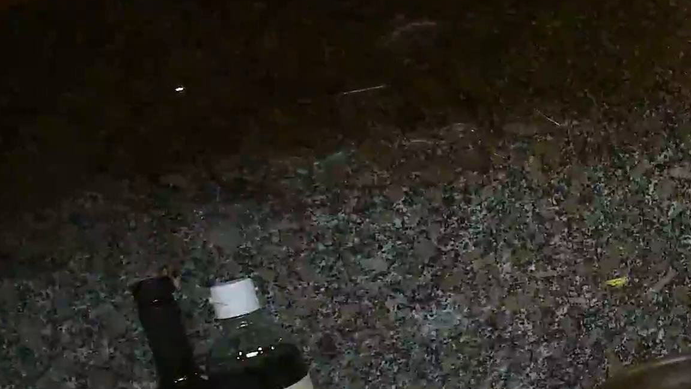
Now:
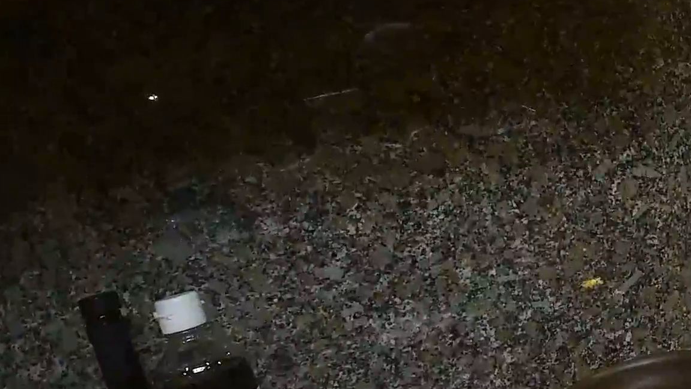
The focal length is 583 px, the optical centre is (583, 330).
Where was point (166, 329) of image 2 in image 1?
[221, 314]
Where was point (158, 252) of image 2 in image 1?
[210, 240]
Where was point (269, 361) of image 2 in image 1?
[314, 348]
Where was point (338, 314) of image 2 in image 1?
[382, 304]
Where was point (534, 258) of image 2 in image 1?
[572, 255]
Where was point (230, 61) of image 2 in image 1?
[284, 55]
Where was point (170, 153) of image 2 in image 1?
[224, 143]
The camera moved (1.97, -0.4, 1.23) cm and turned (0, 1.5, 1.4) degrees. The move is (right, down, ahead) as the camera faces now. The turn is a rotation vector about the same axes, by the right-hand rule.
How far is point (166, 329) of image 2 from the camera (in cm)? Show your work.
Match in image 1: (221, 314)
Lens distortion: too large to triangulate
Estimated depth ≈ 35.9 cm
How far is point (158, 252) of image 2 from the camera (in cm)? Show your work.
Match in image 1: (210, 240)
Lens distortion: too large to triangulate
Estimated depth ≈ 42.5 cm
